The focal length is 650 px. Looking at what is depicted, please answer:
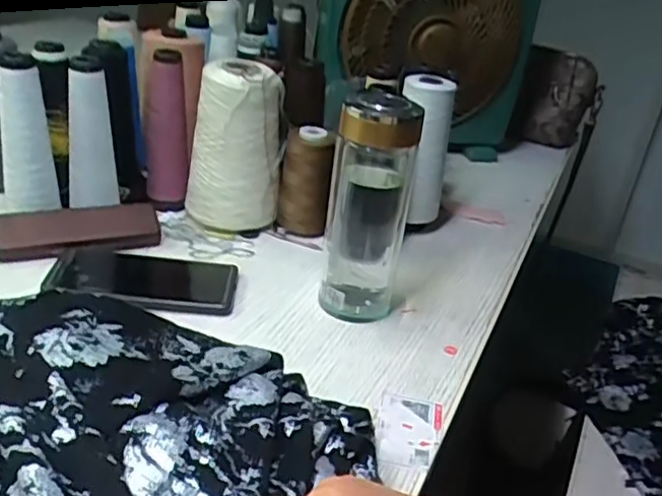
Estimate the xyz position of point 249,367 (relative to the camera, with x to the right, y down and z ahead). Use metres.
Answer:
(-0.049, 0.072, 0.391)

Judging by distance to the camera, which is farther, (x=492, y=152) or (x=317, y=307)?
(x=492, y=152)

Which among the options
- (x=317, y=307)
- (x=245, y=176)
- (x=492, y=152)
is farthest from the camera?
(x=492, y=152)

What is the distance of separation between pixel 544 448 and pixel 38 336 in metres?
0.88

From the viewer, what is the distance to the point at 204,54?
0.75 meters

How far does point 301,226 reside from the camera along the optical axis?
68.9 centimetres

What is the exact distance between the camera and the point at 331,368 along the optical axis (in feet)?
1.70

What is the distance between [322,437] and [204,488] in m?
0.11

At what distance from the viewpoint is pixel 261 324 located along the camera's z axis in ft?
1.82

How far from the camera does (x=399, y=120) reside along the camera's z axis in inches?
18.82

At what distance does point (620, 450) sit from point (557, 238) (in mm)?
946

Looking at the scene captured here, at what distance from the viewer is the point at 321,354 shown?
531 mm

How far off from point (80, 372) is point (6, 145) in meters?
0.35

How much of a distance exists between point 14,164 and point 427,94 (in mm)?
394

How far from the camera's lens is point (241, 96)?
611 mm

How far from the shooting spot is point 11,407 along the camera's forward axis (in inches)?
11.30

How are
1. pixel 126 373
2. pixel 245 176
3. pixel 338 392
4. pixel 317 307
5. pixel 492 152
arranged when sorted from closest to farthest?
pixel 126 373
pixel 338 392
pixel 317 307
pixel 245 176
pixel 492 152

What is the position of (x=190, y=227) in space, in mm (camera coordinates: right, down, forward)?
(-146, -22, 677)

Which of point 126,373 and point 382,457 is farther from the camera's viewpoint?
point 382,457

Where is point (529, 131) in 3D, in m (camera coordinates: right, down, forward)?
(0.303, -0.177, 0.994)

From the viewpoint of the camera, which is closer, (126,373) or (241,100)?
(126,373)

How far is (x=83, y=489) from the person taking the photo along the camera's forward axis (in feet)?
0.88

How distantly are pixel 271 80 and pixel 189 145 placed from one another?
138mm
